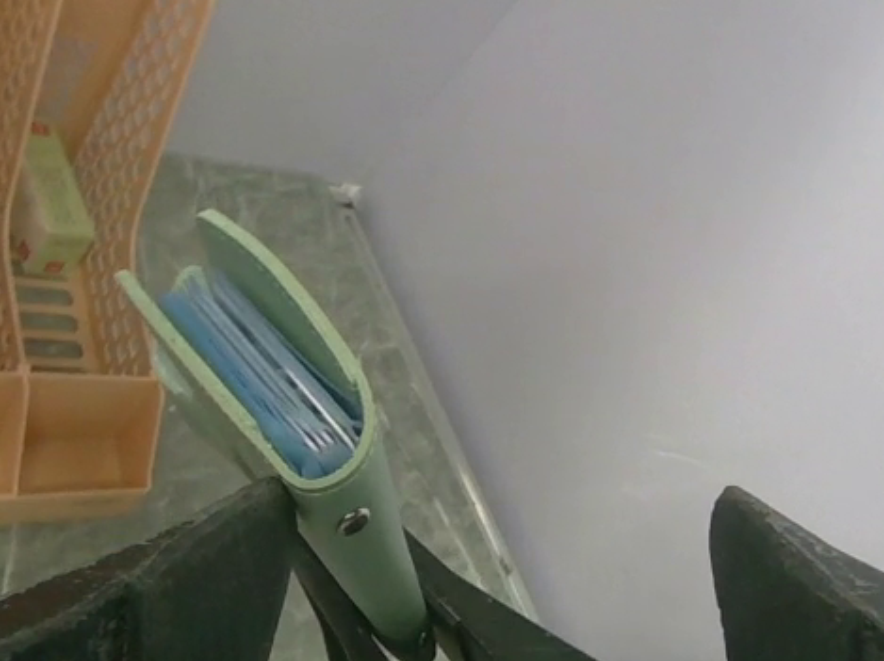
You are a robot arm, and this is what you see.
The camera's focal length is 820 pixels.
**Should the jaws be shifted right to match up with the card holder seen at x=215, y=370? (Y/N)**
N.

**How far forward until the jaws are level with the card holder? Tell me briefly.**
Approximately 0.017 meters.

